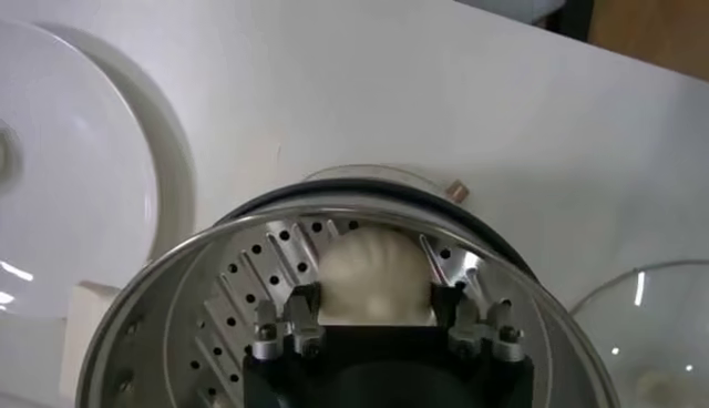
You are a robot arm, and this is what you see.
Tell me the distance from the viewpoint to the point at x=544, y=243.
~0.385 m.

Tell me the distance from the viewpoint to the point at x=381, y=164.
~0.379 m.

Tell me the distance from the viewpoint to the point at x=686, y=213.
~0.369 m.

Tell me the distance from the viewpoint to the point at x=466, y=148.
~0.370 m.

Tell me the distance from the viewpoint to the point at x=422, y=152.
~0.374 m.

